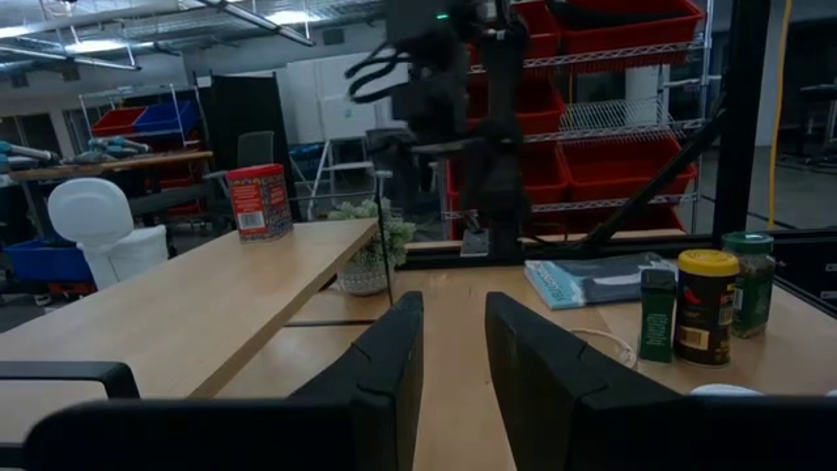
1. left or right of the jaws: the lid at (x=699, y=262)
Right.
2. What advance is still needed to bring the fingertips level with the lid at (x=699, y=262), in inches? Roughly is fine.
About 11 inches.
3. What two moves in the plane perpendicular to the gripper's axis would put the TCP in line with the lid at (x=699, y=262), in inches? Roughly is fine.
10 inches right, then 4 inches down.
